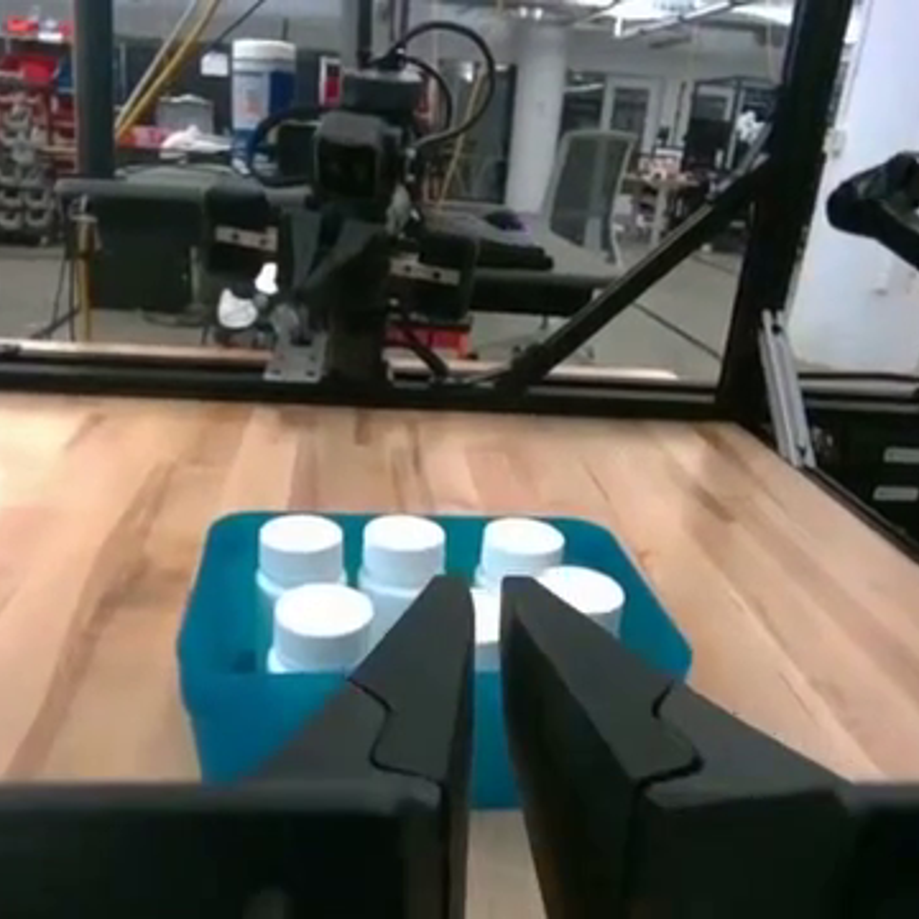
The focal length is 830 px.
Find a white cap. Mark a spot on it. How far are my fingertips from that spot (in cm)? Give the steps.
Where the fingertips would meet: at (489, 612), depth: about 11.0 cm
White cap: at (322, 611), depth: about 30.3 cm
Ahead = object depth - fingertip depth = 30.3 - 11.0 = 19.3 cm
Right of the fingertips: about -4.3 cm
Down from the fingertips: about 3.4 cm
Distance = sqrt(ahead^2 + right^2 + down^2) = sqrt(19.3^2 + (-4.3)^2 + 3.4^2) = 20.1 cm
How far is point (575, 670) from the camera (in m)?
0.077
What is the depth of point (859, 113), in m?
3.562
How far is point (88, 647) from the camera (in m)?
0.430
